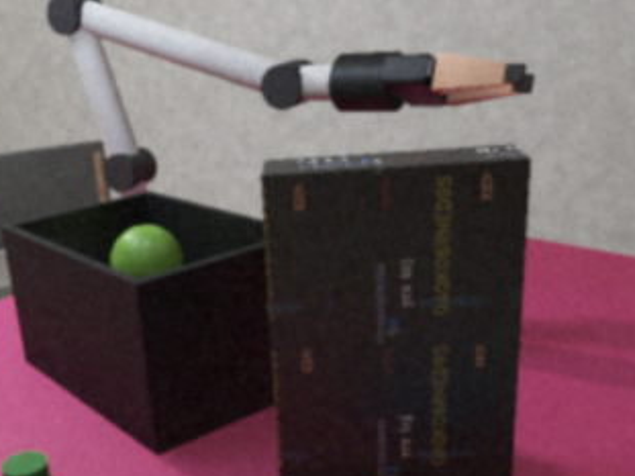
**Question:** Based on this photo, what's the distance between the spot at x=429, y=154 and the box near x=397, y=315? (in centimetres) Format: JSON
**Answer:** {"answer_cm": 12.3}

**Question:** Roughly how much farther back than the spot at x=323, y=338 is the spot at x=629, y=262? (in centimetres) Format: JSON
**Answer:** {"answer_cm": 56.0}

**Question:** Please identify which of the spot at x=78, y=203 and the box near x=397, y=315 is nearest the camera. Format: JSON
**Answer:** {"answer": "box near x=397, y=315"}

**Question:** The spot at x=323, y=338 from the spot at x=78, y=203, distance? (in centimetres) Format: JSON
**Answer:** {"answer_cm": 189.0}

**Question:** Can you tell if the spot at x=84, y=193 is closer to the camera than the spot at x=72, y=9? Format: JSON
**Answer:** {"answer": false}

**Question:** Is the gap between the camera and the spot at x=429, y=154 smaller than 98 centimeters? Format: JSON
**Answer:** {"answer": true}

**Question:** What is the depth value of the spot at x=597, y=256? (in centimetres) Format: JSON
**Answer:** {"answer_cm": 124.3}

